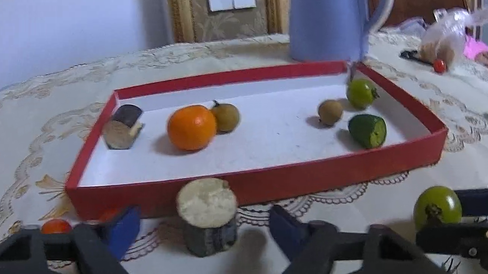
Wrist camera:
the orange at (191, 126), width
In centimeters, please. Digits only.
4.3
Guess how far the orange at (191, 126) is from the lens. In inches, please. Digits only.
9.3
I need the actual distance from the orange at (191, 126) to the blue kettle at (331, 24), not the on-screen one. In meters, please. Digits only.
0.320
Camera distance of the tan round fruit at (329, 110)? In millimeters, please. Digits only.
254
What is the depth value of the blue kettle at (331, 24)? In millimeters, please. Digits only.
394
